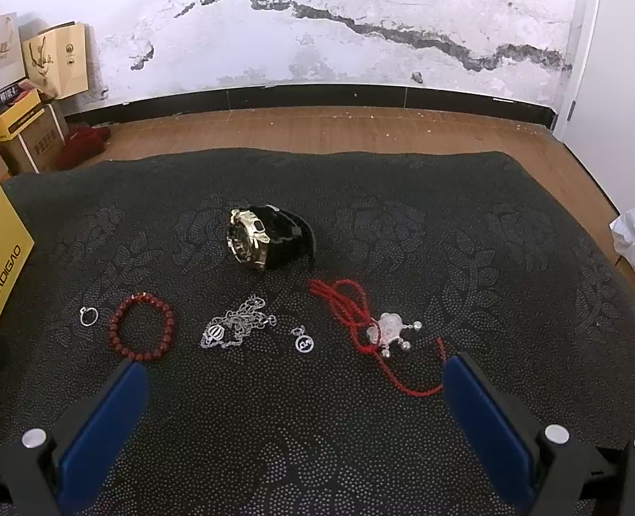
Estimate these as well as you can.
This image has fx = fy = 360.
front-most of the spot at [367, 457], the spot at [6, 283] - The spot at [367, 457].
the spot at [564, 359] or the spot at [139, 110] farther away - The spot at [139, 110].
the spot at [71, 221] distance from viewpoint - 37 centimeters.
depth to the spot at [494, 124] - 148 centimeters.
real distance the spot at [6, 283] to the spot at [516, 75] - 189 centimeters.
